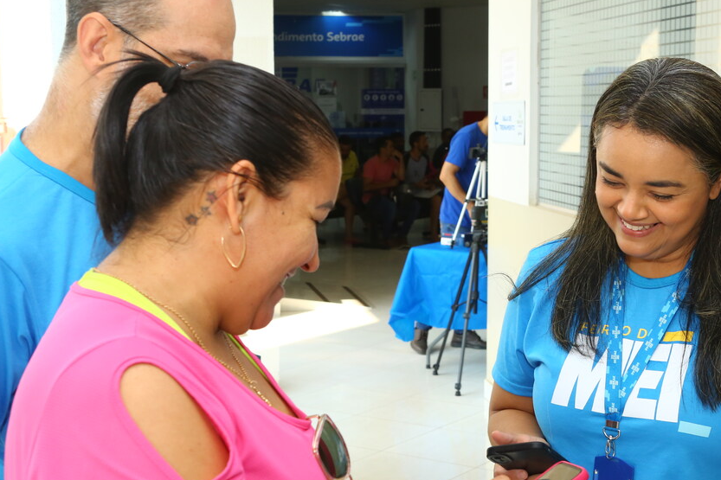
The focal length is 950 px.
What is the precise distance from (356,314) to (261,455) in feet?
23.6

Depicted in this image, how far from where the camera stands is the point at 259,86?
0.90 m

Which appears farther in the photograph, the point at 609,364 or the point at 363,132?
the point at 363,132

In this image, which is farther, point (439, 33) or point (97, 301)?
point (439, 33)

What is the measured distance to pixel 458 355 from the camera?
6.64 meters

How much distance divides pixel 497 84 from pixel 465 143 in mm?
1301

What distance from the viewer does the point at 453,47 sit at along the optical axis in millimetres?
15432

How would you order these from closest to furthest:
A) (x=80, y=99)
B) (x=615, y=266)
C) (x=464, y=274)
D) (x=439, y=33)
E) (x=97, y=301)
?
(x=97, y=301) < (x=80, y=99) < (x=615, y=266) < (x=464, y=274) < (x=439, y=33)

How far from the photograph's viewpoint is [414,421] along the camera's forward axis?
508 centimetres

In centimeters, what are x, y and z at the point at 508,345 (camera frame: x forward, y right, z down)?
(159, 25, 18)

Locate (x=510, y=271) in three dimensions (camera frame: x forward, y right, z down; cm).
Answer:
(496, 79, 16)

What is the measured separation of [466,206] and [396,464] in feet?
6.41

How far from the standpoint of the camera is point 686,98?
136cm

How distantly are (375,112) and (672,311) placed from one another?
14.7 meters

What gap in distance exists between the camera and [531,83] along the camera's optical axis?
4632mm

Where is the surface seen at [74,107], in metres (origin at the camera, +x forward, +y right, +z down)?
(1.24, -0.36, -0.17)

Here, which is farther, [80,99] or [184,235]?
[80,99]

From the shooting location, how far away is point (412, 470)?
433 centimetres

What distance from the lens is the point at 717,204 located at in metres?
1.44

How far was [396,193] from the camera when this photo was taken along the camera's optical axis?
12.9m

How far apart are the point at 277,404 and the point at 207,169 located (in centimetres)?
30

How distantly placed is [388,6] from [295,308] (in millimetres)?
7308

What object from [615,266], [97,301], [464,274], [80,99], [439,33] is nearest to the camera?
[97,301]
